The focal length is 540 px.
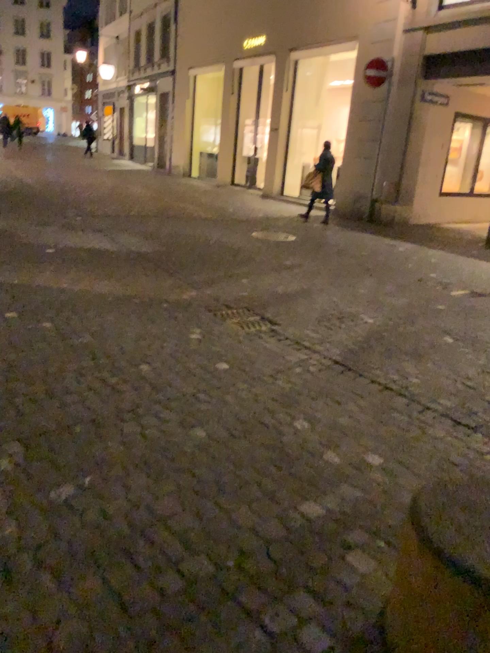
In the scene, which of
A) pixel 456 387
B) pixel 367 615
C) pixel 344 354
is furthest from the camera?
pixel 344 354

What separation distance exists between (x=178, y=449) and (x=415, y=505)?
120 cm

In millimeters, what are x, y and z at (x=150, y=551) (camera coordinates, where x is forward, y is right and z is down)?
(1747, -302, 750)

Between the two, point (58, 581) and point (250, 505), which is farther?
point (250, 505)

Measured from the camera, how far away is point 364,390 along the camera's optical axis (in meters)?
3.22

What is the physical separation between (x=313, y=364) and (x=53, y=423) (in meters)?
1.71

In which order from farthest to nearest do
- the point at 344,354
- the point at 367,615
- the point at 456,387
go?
1. the point at 344,354
2. the point at 456,387
3. the point at 367,615

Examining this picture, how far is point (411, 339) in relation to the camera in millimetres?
4129

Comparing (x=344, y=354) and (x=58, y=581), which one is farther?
(x=344, y=354)

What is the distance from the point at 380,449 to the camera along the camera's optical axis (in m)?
2.55

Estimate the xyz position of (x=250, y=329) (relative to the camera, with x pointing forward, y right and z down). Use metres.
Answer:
(4.13, 0.05, 0.07)

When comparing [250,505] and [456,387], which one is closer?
[250,505]

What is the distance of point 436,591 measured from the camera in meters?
1.29

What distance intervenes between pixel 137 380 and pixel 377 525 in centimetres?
158

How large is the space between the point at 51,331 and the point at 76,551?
7.05 feet

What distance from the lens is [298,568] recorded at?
5.68 ft

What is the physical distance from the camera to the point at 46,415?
255 cm

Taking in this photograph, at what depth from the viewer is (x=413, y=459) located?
8.10 ft

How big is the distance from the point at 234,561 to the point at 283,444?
0.82 m

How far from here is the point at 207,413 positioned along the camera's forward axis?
273 centimetres

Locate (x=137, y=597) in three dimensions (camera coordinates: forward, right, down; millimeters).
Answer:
(1565, -308, 805)

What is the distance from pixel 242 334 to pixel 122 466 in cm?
193

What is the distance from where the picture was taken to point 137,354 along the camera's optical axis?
11.2 feet
